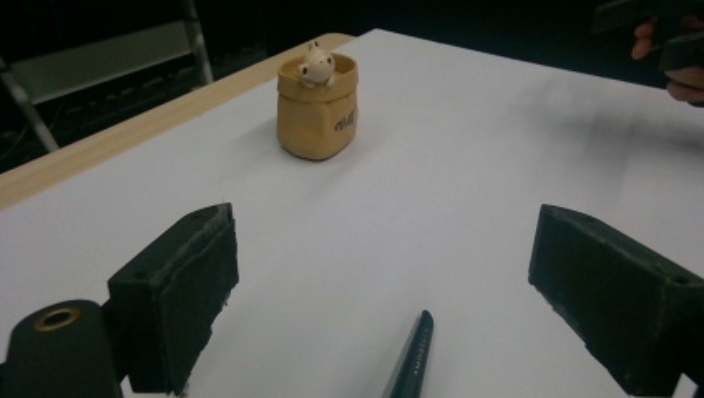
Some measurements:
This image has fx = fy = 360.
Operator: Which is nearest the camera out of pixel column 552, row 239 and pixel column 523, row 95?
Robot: pixel column 552, row 239
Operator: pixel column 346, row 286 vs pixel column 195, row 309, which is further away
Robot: pixel column 346, row 286
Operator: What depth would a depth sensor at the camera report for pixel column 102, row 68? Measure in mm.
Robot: ~1481 mm
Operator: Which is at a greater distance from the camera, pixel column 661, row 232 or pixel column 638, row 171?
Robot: pixel column 638, row 171
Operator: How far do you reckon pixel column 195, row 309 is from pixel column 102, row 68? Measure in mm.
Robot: ~1820 mm
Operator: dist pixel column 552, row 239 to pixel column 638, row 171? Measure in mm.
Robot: ~353 mm
